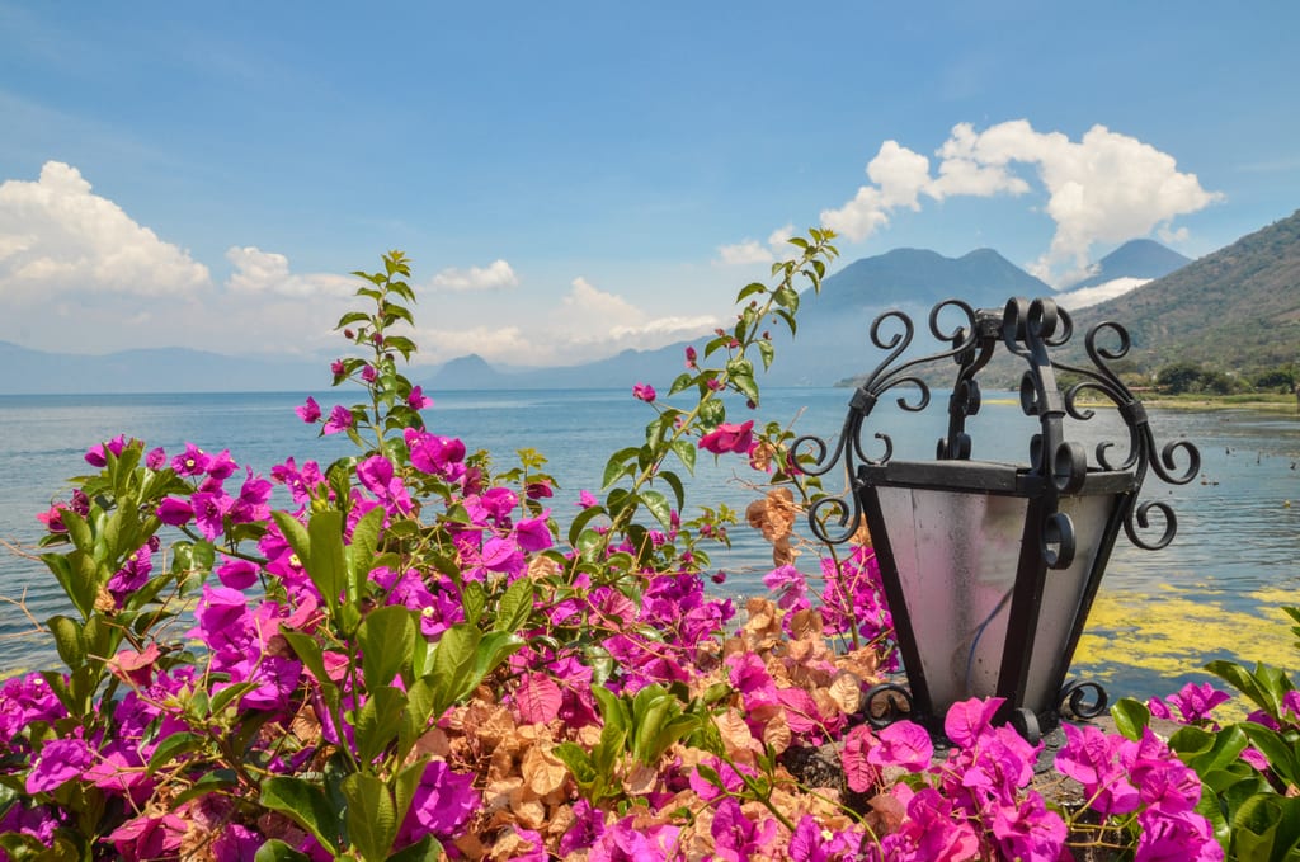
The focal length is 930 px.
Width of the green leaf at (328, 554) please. 3.0 cm
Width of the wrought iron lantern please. 41.2 cm
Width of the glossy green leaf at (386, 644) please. 4.0 cm
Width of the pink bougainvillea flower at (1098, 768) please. 5.0 cm
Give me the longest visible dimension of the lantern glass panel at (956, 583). 23.8 cm
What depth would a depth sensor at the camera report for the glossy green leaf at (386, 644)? 63.0 cm
